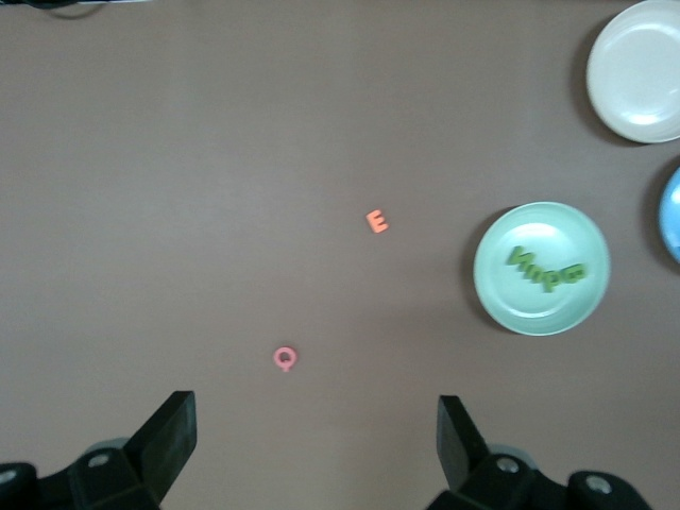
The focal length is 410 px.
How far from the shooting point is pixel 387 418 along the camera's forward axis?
0.646 meters

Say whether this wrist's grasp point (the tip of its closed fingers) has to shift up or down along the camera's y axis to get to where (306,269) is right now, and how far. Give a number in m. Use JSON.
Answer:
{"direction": "up", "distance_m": 0.047}

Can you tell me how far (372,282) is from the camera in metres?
0.631

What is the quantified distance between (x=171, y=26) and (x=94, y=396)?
580mm

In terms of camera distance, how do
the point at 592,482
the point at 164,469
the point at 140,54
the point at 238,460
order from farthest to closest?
the point at 238,460 > the point at 140,54 > the point at 164,469 > the point at 592,482

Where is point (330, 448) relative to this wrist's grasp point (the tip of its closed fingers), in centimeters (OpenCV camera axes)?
(-0.9, 23.7, 48.5)

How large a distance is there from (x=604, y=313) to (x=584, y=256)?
9.9cm

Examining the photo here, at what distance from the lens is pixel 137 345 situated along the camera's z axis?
637mm

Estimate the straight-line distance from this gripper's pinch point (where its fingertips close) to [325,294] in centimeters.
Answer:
46.8

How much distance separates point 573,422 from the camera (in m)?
0.646

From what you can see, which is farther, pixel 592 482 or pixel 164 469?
pixel 164 469

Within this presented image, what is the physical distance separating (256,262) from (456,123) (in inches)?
14.44

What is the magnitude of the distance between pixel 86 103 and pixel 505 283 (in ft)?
2.251

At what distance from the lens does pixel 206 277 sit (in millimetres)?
630

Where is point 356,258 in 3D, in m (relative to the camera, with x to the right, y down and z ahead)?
(0.020, -0.001, 0.628)

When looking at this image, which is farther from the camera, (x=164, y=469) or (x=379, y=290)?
(x=379, y=290)

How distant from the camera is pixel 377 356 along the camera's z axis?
639 mm

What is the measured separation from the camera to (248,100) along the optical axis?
0.612 metres

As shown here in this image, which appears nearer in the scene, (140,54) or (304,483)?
(140,54)

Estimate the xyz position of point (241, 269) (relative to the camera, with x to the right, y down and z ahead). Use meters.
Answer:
(-0.155, 0.015, 0.630)

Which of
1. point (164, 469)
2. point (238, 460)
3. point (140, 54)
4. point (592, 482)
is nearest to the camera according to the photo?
point (592, 482)

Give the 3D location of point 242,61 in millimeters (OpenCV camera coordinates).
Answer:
(-149, -295, 608)

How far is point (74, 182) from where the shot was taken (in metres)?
0.620

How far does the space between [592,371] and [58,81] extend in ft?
3.044

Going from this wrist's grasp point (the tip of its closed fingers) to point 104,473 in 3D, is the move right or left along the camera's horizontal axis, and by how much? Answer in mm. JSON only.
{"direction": "left", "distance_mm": 48}

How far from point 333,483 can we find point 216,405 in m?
0.224

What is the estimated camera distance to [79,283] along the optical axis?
63.0cm
